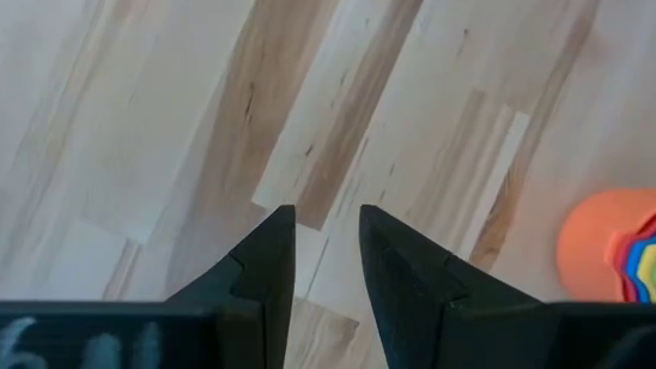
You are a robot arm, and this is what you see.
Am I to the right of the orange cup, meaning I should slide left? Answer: No.
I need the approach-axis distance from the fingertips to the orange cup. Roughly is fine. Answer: 77 mm.
